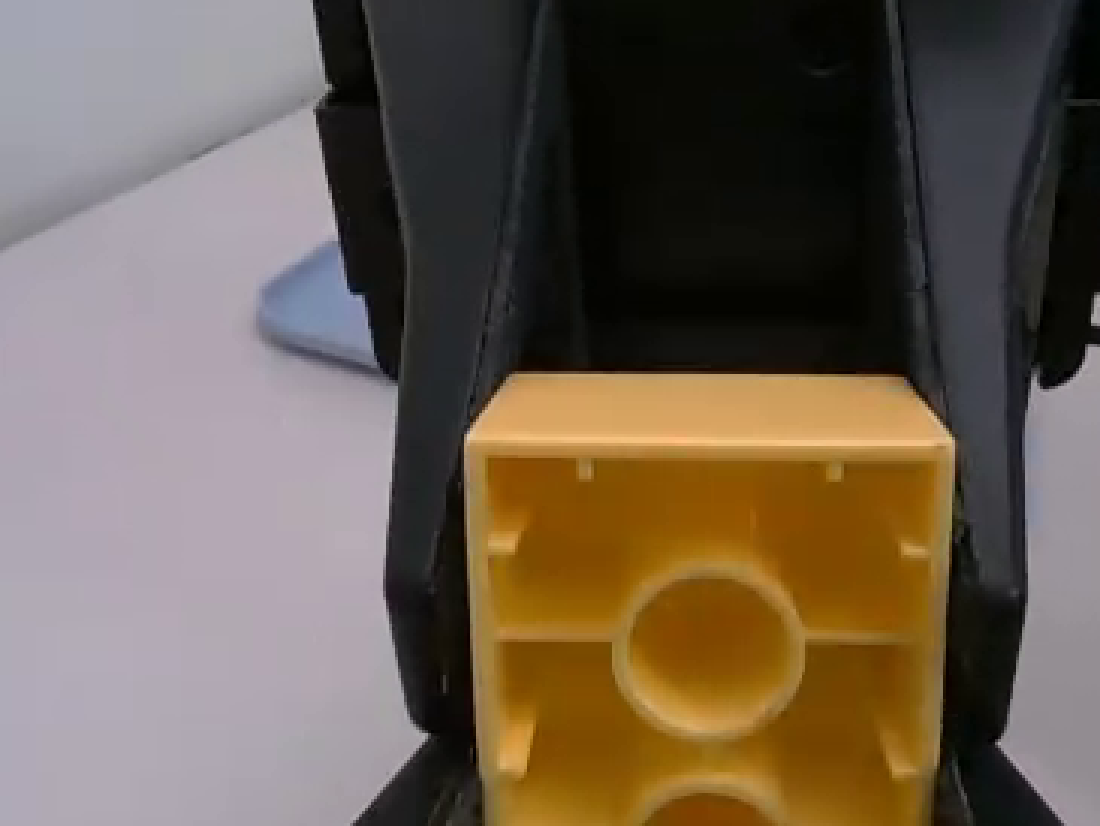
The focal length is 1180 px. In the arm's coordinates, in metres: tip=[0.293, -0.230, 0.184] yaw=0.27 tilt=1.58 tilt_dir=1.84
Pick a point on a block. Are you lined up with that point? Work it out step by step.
Block: pixel (712, 737)
Where the gripper would land if lowered vertically: (694, 775)
Error right in the image ≈ -0.001 m
Error up in the image ≈ -0.011 m (measured parallel to the ground, though from here the point appears above the landing spot)
Image right, in the arm's axes = (cos(yaw), sin(yaw)) = (cos(0.27), sin(0.27)) = (0.964, 0.267)
Image up, in the arm's axes = (-sin(yaw), cos(yaw)) = (-0.267, 0.964)
Move = error right × image right + error up × image up = -0.001 × (0.964, 0.267) + (-0.011) × (-0.267, 0.964) = (0.002, -0.011) m
Goal = tip + move = (0.293, -0.230) + (0.002, -0.011) = (0.295, -0.241) m
Length of the move = √(0.002² + (-0.011)²) = 0.011 m
Lined up (within 0.02 m)? 0.011 < 0.02, so yes
